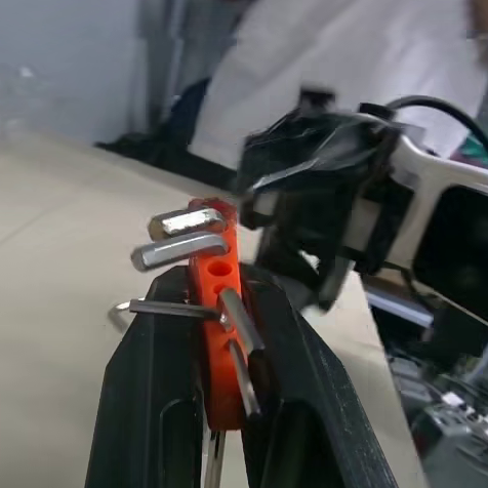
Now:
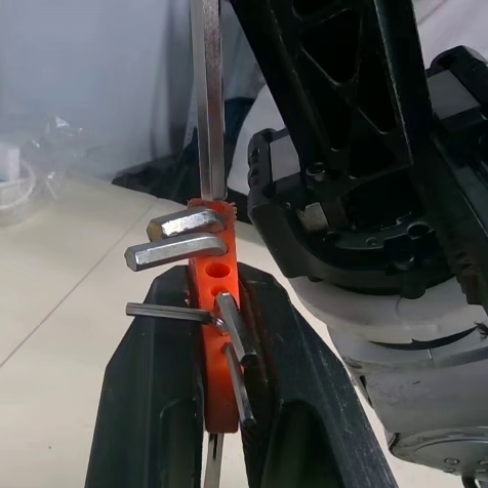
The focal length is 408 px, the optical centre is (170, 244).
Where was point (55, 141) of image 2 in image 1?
[19, 90]
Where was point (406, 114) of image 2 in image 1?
moved
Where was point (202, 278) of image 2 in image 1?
on the gripper
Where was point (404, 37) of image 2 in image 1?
on the gripper
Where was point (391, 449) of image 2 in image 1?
hidden
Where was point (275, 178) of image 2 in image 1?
on the gripper
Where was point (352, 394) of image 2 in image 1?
on the gripper
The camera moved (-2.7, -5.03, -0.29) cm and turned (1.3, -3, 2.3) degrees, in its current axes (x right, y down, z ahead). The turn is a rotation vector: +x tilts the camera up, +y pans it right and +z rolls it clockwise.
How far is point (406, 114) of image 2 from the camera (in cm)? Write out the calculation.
In image 1: it moved, so can't triangulate
Estimated depth ≈ 7.7 cm
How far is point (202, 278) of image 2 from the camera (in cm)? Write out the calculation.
In image 1: it moves with the camera, so can't triangulate
Estimated depth ≈ 7.8 cm
